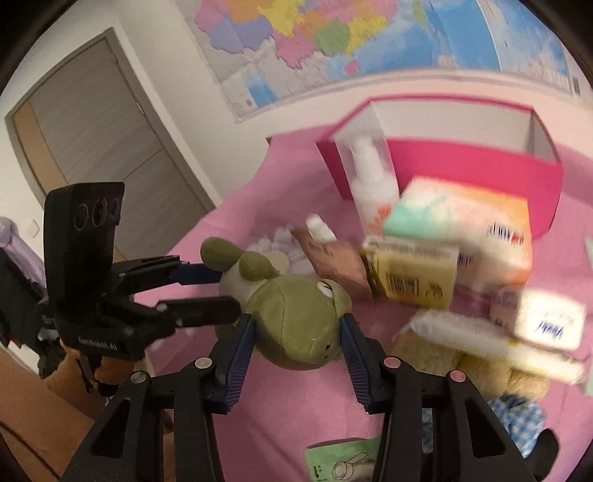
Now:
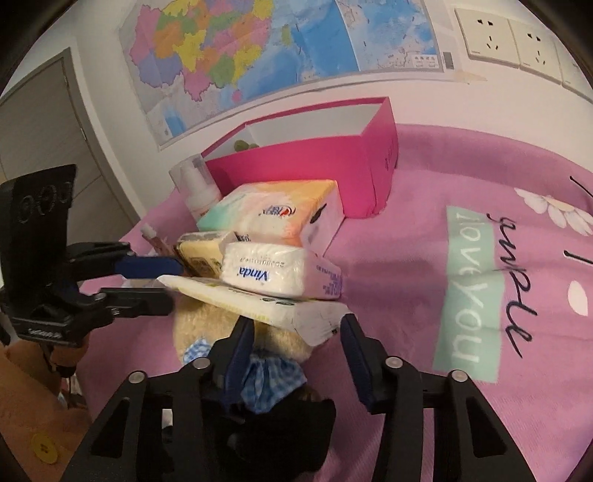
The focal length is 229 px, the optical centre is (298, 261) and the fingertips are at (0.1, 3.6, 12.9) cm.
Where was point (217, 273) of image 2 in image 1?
[428, 298]
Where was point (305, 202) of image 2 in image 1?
[526, 227]
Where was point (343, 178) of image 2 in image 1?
[534, 199]
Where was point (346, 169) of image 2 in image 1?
[540, 192]
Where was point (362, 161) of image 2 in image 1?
[556, 190]
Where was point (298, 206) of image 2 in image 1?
[524, 231]
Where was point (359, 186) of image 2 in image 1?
[544, 210]
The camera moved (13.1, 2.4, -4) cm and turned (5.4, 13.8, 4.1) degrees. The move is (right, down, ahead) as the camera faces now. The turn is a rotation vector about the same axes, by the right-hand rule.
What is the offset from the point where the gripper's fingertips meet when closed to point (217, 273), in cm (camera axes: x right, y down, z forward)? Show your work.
In image 1: (428, 298)
Lens distortion: too large to triangulate
Estimated depth ~ 19.6 cm
Right of the camera ~ -7.3 cm
Down from the camera ~ 1.1 cm
From the fingertips = (right, down, depth) - fingertips = (-7.3, 1.1, 19.6) - (0.1, 3.6, 12.9) = (-7.4, -2.5, 6.7) cm
Would closing now pinch that exact spot? no
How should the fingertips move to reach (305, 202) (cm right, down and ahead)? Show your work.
In image 1: (526, 227)
Lens distortion: too large to triangulate
Estimated depth ~ 18.3 cm
Right of the camera = (x - centre x) * depth / focal length = (305 - 298) * 18.3 / 229 = 0.6 cm
Down from the camera = (y - centre y) * depth / focal length = (202 - 261) * 18.3 / 229 = -4.7 cm
From the fingertips = (right, down, depth) - fingertips = (0.6, -4.7, 18.3) - (0.1, 3.6, 12.9) = (0.5, -8.3, 5.4) cm
Would closing now pinch that exact spot? no
